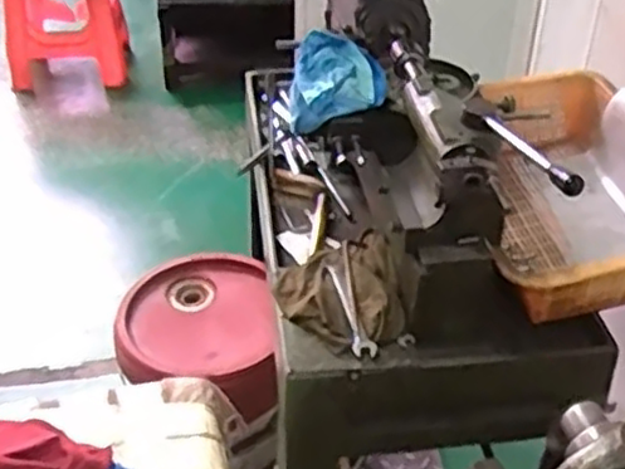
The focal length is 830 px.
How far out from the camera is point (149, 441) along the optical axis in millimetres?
841

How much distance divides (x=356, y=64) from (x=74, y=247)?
184.3cm

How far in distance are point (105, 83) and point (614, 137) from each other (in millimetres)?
1828

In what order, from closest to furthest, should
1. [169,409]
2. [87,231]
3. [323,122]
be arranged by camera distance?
[169,409]
[323,122]
[87,231]

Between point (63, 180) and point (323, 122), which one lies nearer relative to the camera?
point (323, 122)

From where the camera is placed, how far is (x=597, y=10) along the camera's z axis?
1.393 meters

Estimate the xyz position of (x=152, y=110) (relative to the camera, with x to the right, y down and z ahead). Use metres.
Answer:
(-0.535, -0.422, 2.806)

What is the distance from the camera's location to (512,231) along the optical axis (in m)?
1.083

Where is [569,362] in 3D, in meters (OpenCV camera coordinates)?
(0.286, 0.142, 0.913)

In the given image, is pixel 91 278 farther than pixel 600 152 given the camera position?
Yes

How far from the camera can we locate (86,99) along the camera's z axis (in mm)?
2808

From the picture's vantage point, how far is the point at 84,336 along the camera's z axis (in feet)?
9.210

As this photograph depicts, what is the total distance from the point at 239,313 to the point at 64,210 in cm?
132.2

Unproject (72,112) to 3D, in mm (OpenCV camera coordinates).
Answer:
(-792, -407, 2781)

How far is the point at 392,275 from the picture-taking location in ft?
3.107

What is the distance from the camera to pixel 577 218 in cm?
109.7

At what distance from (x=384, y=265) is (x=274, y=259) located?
180 millimetres

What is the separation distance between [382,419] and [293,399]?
117 mm

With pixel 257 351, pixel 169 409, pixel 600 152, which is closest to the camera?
pixel 169 409

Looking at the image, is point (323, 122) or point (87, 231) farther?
point (87, 231)

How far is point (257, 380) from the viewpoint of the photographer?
1389 mm

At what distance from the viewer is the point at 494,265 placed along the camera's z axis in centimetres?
87.0

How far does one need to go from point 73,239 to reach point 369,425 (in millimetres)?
1871
